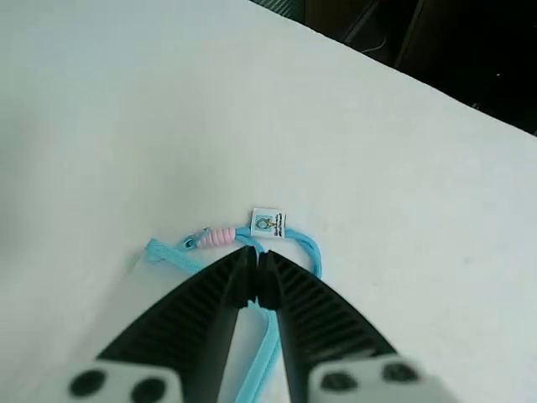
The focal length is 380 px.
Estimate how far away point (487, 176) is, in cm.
34.0
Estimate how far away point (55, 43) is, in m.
0.419
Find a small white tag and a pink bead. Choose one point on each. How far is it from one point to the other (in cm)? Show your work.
Small white tag: at (268, 222), depth ≈ 32.8 cm
Pink bead: at (220, 237), depth ≈ 32.4 cm
Gap in the image plane ≈ 4.3 cm
Depth gap = 32.8 − 32.4 = 0.4 cm
Total distance = √(gap in the image plane² + depth gap²) = √(4.3² + 0.4²) = 4.3 cm
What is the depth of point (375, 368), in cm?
7.7
